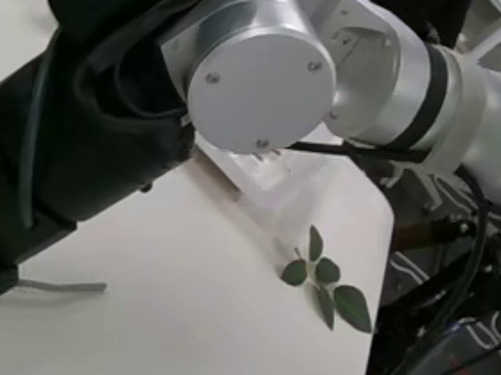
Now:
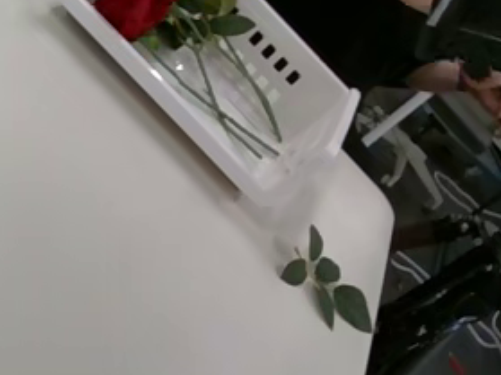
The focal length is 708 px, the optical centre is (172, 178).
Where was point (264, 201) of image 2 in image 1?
[264, 202]
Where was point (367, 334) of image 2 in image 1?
[367, 334]
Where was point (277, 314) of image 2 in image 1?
[277, 315]
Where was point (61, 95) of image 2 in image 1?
hidden
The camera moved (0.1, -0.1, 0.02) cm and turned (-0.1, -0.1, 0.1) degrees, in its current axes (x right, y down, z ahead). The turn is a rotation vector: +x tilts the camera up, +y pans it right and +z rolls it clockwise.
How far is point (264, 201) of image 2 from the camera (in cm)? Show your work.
Match in image 1: (264, 202)
Lens distortion: small
Corrected for the turn = (264, 202) rotated by (0.1, 0.1, -0.1) degrees = (265, 201)
Shift in x = 265 - 264 = 1 px, too small to triangulate
Depth by eye ≈ 77.0 cm
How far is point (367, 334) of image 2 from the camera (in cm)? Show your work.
Match in image 1: (367, 334)
Lens distortion: small
Corrected for the turn = (367, 334) rotated by (0.1, 0.1, -0.1) degrees = (369, 332)
Shift in x = 369 - 367 = 2 px, too small to triangulate
Depth by eye ≈ 80.1 cm
